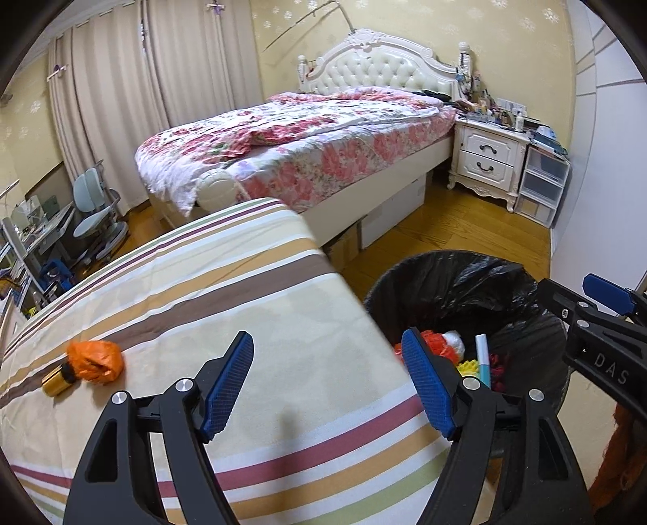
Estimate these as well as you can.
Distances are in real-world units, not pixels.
1. Between the spot at (406, 220) and the spot at (470, 163), what's the distance?
I'd say 2.3 feet.
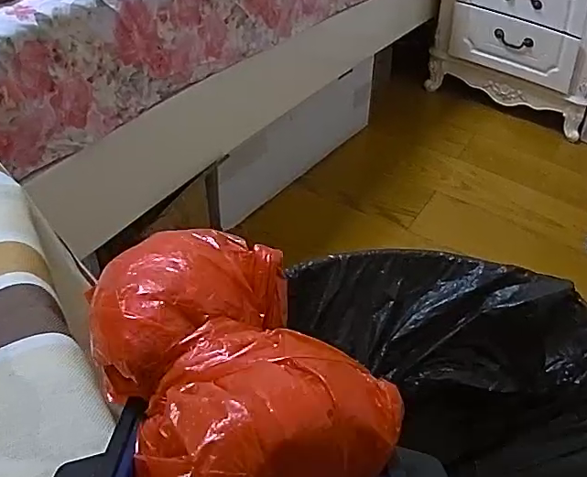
2. Between the spot at (435, 240) and the spot at (70, 63), what's the distance?
I'd say 2.8 feet.
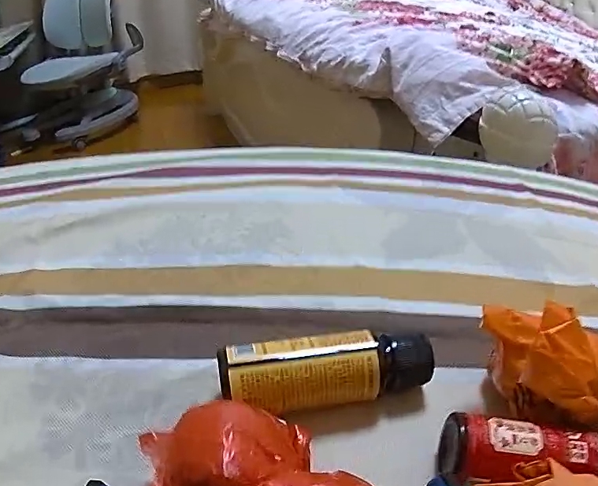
3. Between the spot at (224, 314) and the spot at (98, 149), what's the distance?
I'd say 6.5 feet.
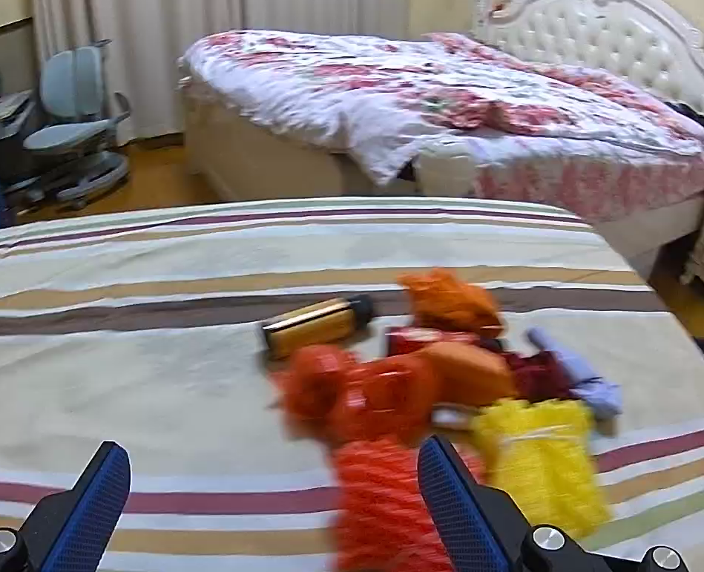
4. Between the spot at (179, 14) and the spot at (259, 294), what's the distance?
I'd say 8.8 feet.
